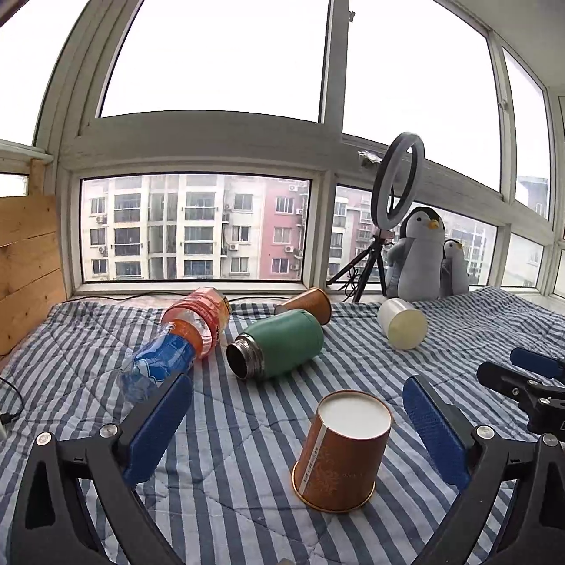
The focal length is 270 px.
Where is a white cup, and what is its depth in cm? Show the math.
Position in the image: (403, 324)
Edges: (388, 343), (413, 306)
Apparent span = sqrt((413 - 388)**2 + (343 - 306)**2) = 45 px
True span ~ 7.4 cm
Depth = focal length * true span / apparent span = 270 * 7.4 / 45 = 44.4 cm
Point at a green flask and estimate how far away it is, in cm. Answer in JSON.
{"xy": [277, 346], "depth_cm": 31.7}
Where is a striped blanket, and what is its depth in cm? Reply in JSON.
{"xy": [253, 435], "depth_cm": 23.4}
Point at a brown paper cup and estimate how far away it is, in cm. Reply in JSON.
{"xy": [342, 452], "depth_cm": 14.5}
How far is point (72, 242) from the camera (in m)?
0.496
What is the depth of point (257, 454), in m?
0.210
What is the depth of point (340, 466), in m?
0.147
